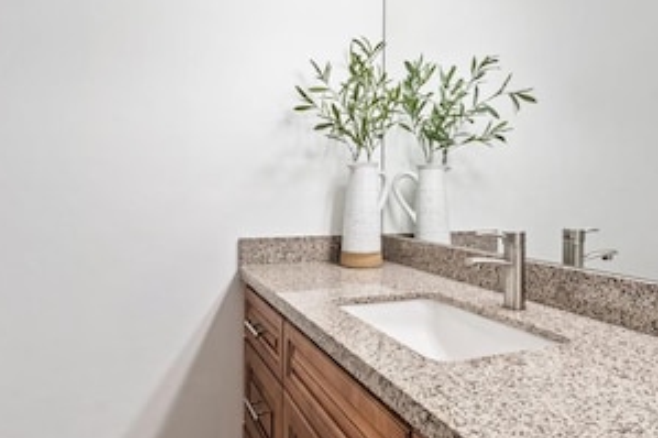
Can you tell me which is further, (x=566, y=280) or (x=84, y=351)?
(x=84, y=351)

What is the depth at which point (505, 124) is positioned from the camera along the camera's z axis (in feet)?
4.84

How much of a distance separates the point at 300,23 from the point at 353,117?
1.30ft

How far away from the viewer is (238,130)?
1785mm

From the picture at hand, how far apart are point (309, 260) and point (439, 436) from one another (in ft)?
4.27

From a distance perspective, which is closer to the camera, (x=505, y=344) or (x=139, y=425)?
(x=505, y=344)

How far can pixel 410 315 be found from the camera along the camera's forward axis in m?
1.40

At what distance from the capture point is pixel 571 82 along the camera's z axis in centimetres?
125

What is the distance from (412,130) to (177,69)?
32.9 inches

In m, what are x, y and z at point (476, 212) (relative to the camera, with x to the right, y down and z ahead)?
(0.46, -0.03, 1.59)

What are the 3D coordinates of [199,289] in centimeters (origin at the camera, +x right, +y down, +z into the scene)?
(-43, 23, 176)

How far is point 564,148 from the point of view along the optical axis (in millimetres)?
1277

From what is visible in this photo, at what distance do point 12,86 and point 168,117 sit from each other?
0.44m

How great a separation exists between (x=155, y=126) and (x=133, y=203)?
0.26 meters

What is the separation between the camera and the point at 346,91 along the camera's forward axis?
188cm

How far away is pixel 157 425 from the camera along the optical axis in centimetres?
173

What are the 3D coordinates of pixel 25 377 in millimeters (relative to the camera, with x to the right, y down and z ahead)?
(-900, 466, 1572)

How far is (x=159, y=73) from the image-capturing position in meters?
1.67

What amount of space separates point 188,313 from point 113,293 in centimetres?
24

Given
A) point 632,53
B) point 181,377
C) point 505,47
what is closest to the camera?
point 632,53

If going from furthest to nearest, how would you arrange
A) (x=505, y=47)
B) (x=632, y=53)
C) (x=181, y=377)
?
(x=181, y=377), (x=505, y=47), (x=632, y=53)

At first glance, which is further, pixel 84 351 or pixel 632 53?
pixel 84 351

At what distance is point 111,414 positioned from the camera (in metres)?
1.67
